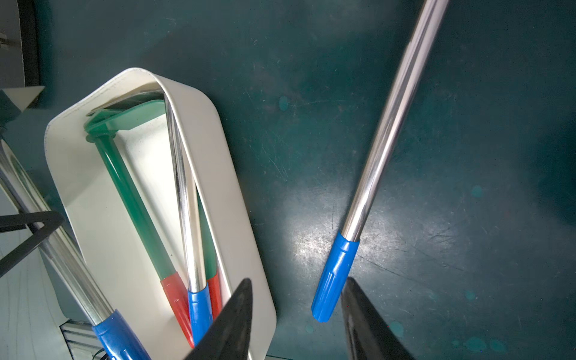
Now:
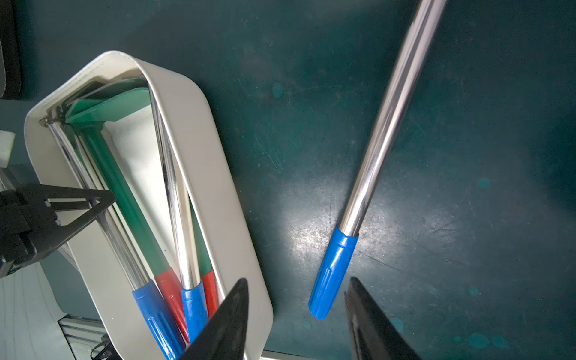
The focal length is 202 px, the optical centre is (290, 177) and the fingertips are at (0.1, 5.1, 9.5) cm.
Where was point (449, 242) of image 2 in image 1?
[446, 247]
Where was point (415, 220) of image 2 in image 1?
[413, 226]
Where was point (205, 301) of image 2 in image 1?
[210, 305]
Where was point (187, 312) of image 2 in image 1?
[193, 315]
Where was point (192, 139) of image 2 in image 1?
[203, 148]
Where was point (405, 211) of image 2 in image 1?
[403, 218]
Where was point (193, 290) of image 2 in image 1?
[199, 293]
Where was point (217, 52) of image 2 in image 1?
[227, 68]
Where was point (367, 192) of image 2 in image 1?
[368, 199]
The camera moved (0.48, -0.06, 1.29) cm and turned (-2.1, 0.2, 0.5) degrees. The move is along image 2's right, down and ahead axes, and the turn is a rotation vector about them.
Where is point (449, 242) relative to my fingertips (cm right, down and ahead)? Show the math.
Match in image 1: (446, 247)
Lens distortion: small
Corrected for the turn = (446, 247) rotated by (2.1, -0.2, -0.5) degrees = (444, 237)
Parallax in x = 444 − 449 = -5 px, too small to triangulate
Depth ≈ 19.5 cm
Right of the camera ≈ 15.3 cm
Down from the camera ≈ 5.8 cm
Offset = (right, down, depth) − fingertips = (15.3, 5.8, 19.5) − (0.1, 5.1, 9.5) = (15.2, 0.7, 10.0) cm
Would closing now pinch that exact spot? no
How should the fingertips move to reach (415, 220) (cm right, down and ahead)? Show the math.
Match in image 1: (413, 226)
Lens distortion: small
Corrected for the turn = (413, 226) rotated by (2.1, -0.2, -0.5) degrees = (411, 217)
Parallax in x = 411 − 415 = -4 px, too small to triangulate
Depth ≈ 20.1 cm
Right of the camera ≈ 12.4 cm
Down from the camera ≈ 4.0 cm
Offset = (right, down, depth) − fingertips = (12.4, 4.0, 20.1) − (0.1, 5.1, 9.5) = (12.3, -1.1, 10.6) cm
Would closing now pinch that exact spot? no
